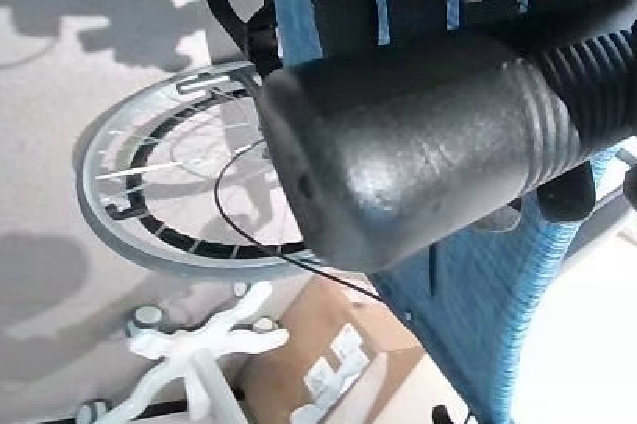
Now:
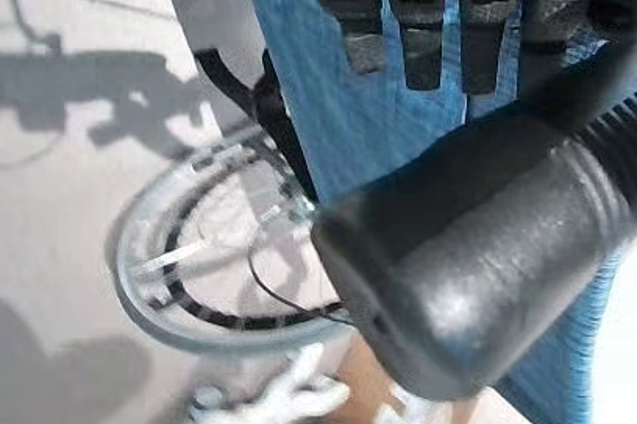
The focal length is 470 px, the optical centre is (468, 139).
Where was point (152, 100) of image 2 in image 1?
[145, 15]
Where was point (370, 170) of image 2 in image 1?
hidden
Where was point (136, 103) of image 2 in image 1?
[129, 14]
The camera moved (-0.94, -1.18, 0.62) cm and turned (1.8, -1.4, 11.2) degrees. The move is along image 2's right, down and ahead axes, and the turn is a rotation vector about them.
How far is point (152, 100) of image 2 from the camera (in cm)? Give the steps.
Same point in image 1: (145, 15)
Lens distortion: small
With the camera's turn undone = (145, 15) rotated by (-1.8, 1.4, -11.2) degrees = (147, 95)
Shift in x = 147 - 152 = -5 px, too small to triangulate
Depth by eye: about 74.2 cm
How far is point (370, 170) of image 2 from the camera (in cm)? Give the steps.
Same point in image 1: hidden, so can't triangulate
Depth by eye: about 32.8 cm
